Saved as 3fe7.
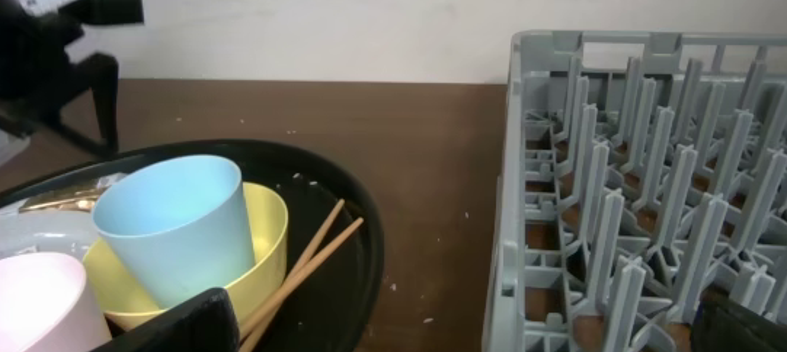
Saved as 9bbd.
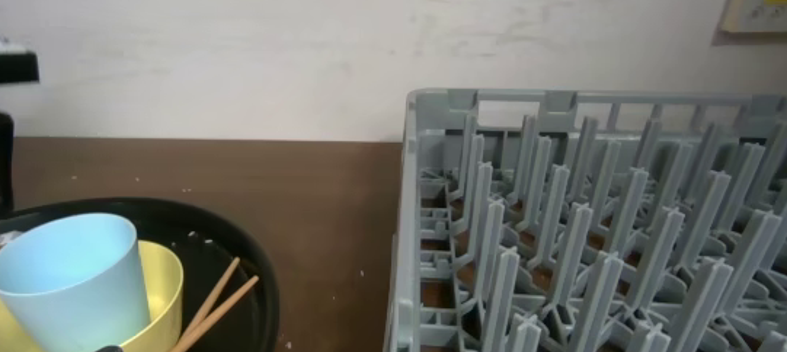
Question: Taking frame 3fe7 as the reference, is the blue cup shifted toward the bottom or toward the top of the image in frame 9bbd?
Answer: toward the bottom

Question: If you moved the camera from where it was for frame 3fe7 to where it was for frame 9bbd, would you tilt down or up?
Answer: up

